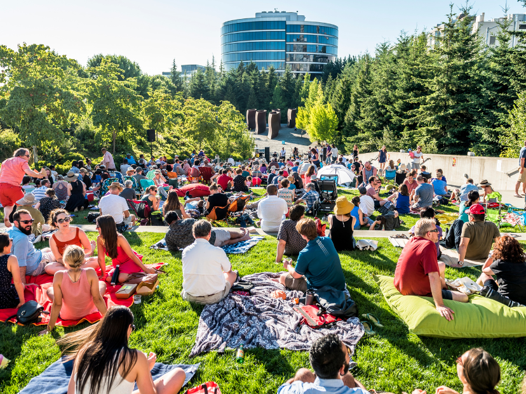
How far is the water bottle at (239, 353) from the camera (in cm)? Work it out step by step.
Endpoints: (242, 345), (238, 363)
Physical span ≈ 21.0 cm
Span in the image = √((242 − 238)² + (363 − 345)²) = 18 px
Focal length ≈ 380 px
Depth = focal length × physical span ÷ span in the image = 380 × 21.0 ÷ 18 = 443.3 cm
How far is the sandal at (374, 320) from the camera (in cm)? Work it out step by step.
Endpoints: (364, 313), (383, 327)
Physical span ≈ 30.1 cm
Span in the image = √((383 − 364)² + (327 − 313)²) = 24 px
Depth = focal length × physical span ÷ span in the image = 380 × 30.1 ÷ 24 = 476.6 cm
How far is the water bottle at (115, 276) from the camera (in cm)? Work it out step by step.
Endpoints: (118, 264), (113, 285)
Physical span ≈ 33.3 cm
Span in the image = √((118 − 113)² + (285 − 264)²) = 22 px
Depth = focal length × physical span ÷ span in the image = 380 × 33.3 ÷ 22 = 575.2 cm
